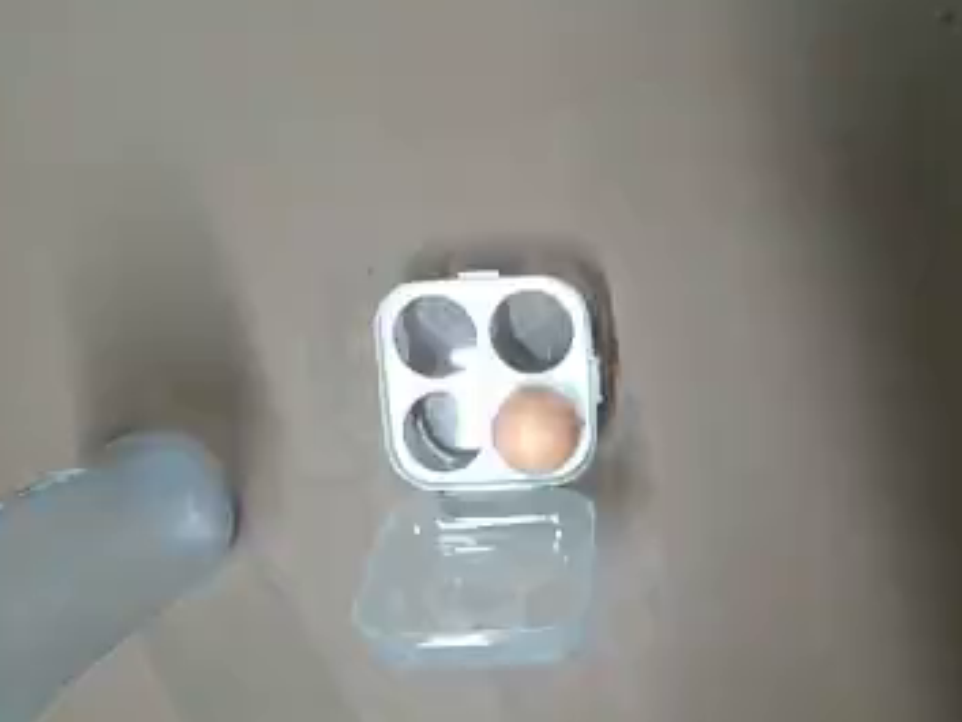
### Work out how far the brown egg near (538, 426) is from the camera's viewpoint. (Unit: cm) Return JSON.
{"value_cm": 49.9}

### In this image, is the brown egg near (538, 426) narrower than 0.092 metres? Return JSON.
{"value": true}

